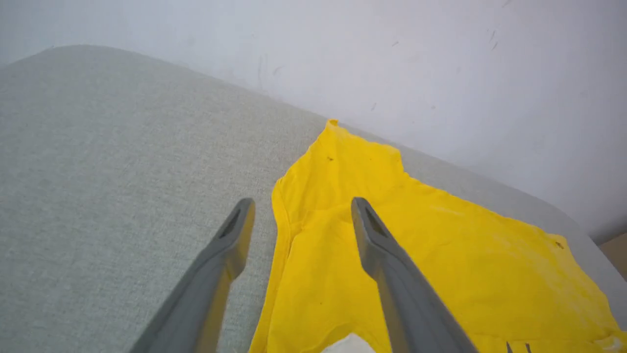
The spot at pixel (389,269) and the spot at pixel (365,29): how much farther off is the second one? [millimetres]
375 mm

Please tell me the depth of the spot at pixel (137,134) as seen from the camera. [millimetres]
238 mm

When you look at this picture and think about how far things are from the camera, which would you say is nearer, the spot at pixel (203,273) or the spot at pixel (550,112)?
the spot at pixel (203,273)

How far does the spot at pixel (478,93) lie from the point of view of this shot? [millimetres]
515 mm

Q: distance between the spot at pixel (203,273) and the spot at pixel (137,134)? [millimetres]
238 mm

